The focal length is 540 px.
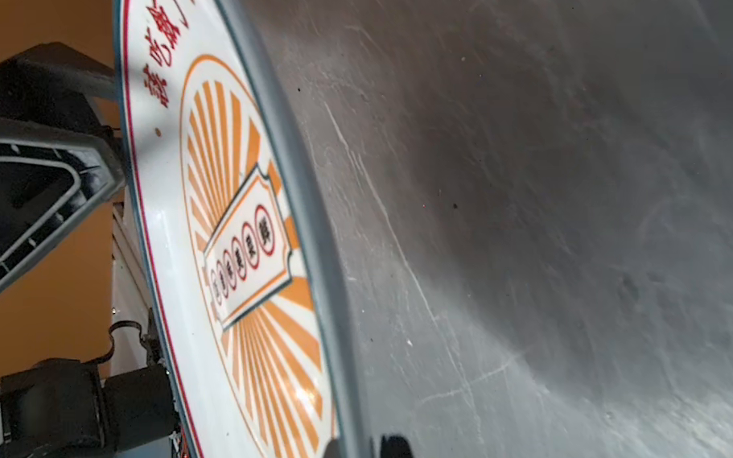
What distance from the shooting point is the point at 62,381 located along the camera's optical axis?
0.480 m

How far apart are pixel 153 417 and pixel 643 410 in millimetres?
450

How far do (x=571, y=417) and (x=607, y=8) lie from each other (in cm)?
12.5

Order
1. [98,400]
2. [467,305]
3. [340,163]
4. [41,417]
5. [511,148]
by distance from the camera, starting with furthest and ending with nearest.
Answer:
[98,400] → [41,417] → [340,163] → [467,305] → [511,148]

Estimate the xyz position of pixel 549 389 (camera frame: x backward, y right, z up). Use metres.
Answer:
(-0.196, 0.064, -0.051)

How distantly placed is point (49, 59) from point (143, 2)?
0.311ft

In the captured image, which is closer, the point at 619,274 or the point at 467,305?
the point at 619,274

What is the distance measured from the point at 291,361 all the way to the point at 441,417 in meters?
0.131

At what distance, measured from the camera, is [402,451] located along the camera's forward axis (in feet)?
0.303

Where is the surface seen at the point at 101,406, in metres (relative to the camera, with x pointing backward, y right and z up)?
(-0.496, -0.231, -0.141)

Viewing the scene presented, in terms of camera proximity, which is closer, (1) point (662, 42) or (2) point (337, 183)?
(1) point (662, 42)

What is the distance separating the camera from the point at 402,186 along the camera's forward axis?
246 millimetres

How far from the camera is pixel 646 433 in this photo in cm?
17.0

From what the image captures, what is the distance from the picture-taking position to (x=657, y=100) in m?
0.151

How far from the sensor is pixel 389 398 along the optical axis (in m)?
0.274

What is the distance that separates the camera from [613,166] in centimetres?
16.5

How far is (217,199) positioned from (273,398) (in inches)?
2.05

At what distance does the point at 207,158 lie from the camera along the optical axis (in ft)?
0.494

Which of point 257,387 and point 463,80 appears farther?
point 463,80

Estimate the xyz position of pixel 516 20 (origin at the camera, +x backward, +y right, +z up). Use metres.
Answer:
(-0.185, 0.053, 0.070)

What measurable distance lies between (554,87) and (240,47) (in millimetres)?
129

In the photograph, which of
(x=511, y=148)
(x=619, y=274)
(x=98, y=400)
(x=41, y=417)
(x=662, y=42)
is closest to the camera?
(x=662, y=42)

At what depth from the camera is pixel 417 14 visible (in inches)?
8.79
